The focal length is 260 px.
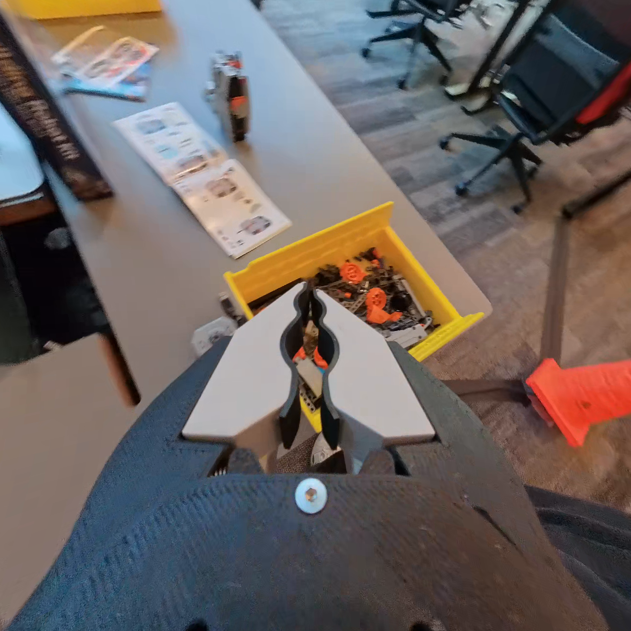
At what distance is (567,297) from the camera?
148.8 cm

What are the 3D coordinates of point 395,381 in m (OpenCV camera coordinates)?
(0.024, 0.020, 0.079)

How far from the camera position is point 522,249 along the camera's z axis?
1.56 metres

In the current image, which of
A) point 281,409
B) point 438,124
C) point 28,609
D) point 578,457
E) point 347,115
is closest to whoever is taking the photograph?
point 28,609

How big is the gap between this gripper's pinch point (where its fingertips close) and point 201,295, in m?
0.31

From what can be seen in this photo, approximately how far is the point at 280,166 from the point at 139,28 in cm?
48.4

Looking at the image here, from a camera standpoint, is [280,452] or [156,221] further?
[156,221]

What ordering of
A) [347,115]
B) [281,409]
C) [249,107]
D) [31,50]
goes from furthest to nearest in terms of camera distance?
[347,115] > [249,107] > [31,50] > [281,409]

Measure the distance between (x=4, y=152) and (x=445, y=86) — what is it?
2668mm

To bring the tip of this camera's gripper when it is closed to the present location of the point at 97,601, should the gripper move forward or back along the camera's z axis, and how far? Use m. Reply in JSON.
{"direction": "back", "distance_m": 0.114}

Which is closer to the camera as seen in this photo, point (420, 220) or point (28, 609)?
point (28, 609)

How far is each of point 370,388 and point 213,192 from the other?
19.47 inches

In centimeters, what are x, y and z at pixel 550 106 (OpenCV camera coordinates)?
(108.9, -96.7, 122.8)

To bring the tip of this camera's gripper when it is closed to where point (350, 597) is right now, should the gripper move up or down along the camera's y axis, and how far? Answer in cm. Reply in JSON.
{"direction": "down", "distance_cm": 5.6}

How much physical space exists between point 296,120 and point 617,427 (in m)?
1.89

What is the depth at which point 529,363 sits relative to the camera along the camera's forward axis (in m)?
1.30

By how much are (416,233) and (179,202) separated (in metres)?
0.45

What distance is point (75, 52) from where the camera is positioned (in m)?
0.54

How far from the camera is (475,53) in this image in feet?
7.54

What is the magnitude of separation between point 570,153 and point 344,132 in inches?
96.76

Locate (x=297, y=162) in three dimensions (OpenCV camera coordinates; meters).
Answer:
(-0.037, -0.313, 0.541)

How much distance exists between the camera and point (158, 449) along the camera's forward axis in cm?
6.1

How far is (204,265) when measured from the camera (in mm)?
428

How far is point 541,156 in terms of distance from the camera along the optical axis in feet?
6.29

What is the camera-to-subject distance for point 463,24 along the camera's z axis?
8.005 ft

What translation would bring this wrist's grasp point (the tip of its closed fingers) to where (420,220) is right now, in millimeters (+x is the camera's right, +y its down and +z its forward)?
(215, -181, 392)

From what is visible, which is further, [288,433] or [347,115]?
[347,115]
